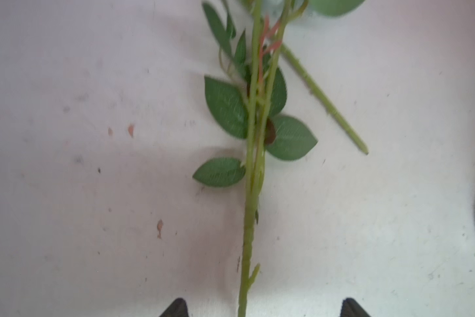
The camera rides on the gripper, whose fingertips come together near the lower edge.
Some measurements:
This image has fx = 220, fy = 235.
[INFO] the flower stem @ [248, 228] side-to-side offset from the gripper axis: 0.9 cm to the left
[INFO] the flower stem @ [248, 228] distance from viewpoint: 15.0 cm
